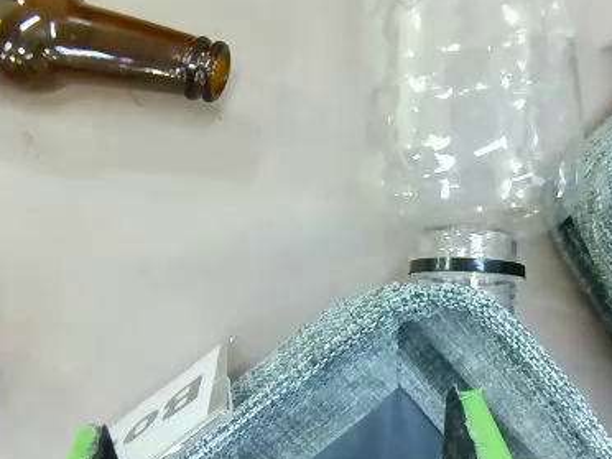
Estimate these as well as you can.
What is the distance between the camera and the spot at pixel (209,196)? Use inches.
Close to 10.2 in.
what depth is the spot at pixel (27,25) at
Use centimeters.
Roughly 22.7 cm.
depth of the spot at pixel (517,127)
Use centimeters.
19.6 cm or so.
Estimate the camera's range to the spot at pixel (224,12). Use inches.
That's 10.7 in.
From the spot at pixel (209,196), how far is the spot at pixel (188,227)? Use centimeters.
Just about 1.7 cm.
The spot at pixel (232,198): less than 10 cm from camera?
no
